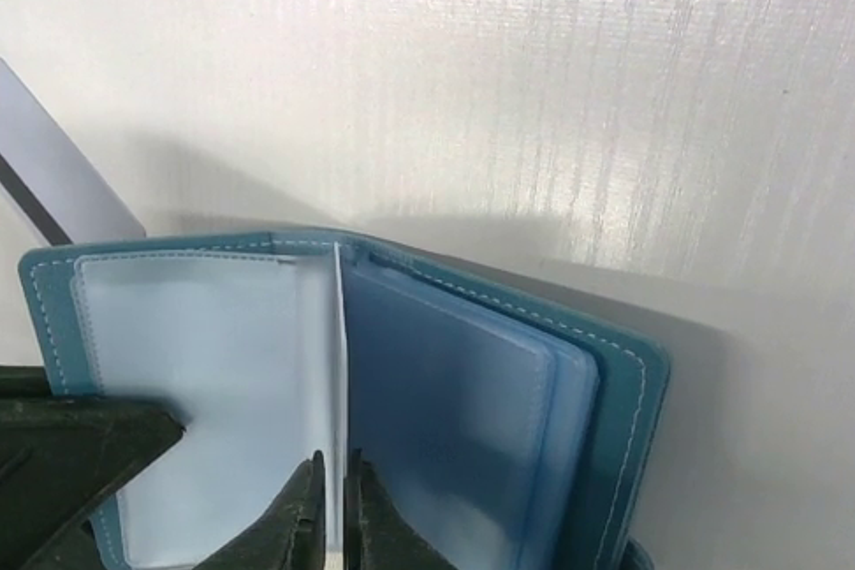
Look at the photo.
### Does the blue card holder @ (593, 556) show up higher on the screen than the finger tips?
no

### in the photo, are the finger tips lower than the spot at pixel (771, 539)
no

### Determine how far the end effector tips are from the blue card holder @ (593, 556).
5.4 cm

